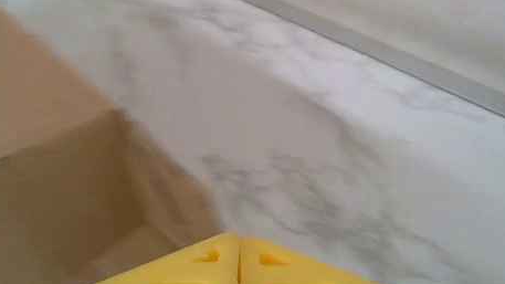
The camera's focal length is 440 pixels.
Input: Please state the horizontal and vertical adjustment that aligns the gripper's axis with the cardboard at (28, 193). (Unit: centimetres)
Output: 8.0 cm to the left, then 3.2 cm down
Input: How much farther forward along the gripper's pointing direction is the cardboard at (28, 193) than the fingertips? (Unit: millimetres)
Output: about 62 mm
